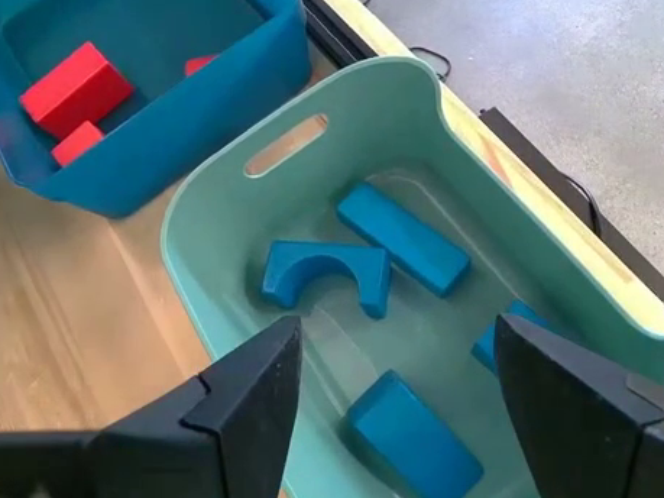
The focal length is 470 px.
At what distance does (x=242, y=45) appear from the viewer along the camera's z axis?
0.25m

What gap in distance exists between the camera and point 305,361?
0.25 meters

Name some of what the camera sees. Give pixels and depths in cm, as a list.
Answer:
- teal bin (220, 209): 23.4 cm

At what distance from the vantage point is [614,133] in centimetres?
117.7

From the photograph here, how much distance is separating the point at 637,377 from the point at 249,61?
0.25 metres

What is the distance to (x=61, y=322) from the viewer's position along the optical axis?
29.7 centimetres

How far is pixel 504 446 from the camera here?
0.22m

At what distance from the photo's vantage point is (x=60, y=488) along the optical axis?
0.125ft

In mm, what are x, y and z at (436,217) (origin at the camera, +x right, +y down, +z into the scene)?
(60, -18, 265)

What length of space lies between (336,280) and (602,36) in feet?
4.62

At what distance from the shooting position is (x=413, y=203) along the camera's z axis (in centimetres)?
27.1

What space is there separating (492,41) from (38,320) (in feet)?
4.59

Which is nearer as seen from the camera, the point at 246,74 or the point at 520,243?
the point at 520,243

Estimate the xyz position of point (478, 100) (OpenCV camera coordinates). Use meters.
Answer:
(0.412, -0.417, 1.300)

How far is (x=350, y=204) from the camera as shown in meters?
0.26

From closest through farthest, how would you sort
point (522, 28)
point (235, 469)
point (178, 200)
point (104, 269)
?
point (235, 469) → point (178, 200) → point (104, 269) → point (522, 28)

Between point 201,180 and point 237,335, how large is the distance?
7.2cm

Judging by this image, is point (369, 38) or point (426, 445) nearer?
point (426, 445)
